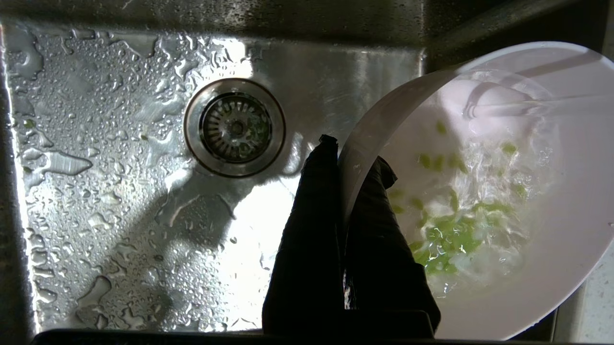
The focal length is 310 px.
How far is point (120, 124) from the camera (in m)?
0.344
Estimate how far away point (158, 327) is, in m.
0.399
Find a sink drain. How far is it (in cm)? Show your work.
Pixel: (235, 126)
Edges: (184, 127), (284, 127)
Size in pixels = 284 - 184 = 100 px
True size ~ 11.5 cm
Distance from the camera = focal length * true size / size in pixels = 310 * 11.5 / 100 = 35.6 cm
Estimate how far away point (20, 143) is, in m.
0.327
